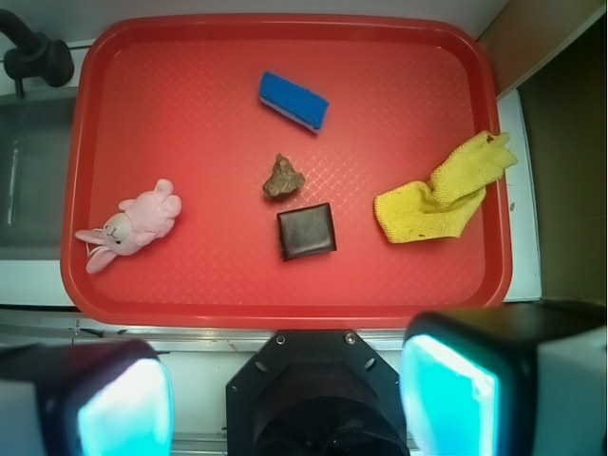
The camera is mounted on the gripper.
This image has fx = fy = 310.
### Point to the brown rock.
(283,178)

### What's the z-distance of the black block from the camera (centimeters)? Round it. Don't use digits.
twenty-nine centimetres

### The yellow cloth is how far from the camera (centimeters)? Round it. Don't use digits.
thirty centimetres

